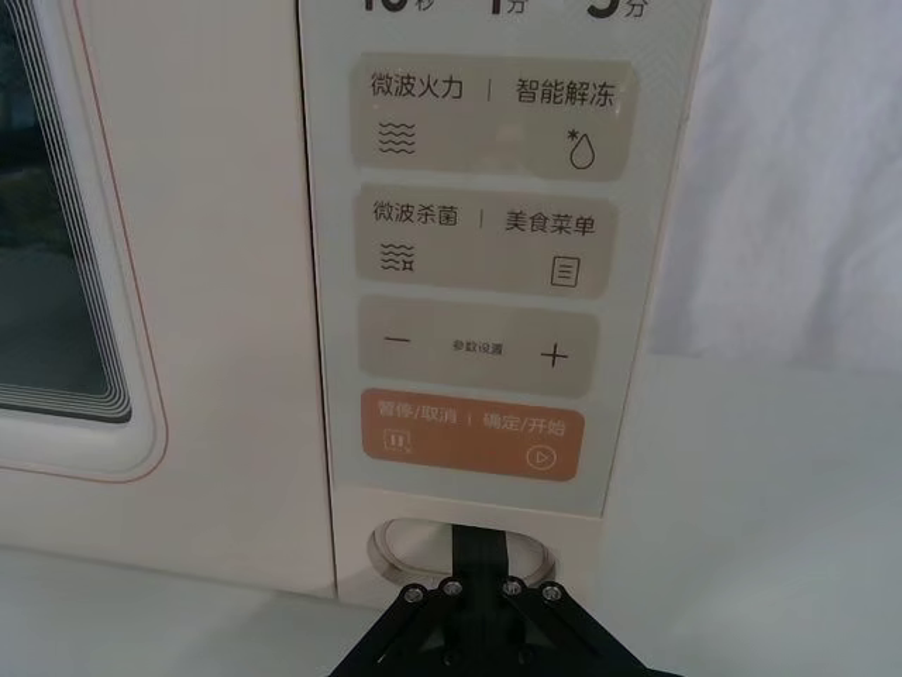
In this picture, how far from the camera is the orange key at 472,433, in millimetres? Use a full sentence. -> Seen from the camera, the orange key at 472,433 lies at a depth of 146 millimetres.
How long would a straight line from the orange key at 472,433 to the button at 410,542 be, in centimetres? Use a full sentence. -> The vector from the orange key at 472,433 to the button at 410,542 has a length of 4.7 centimetres.
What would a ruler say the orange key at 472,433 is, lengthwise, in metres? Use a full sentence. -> The longest visible dimension of the orange key at 472,433 is 0.058 metres.
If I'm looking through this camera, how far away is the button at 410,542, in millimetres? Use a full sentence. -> The camera sees the button at 410,542 at a depth of 169 millimetres.
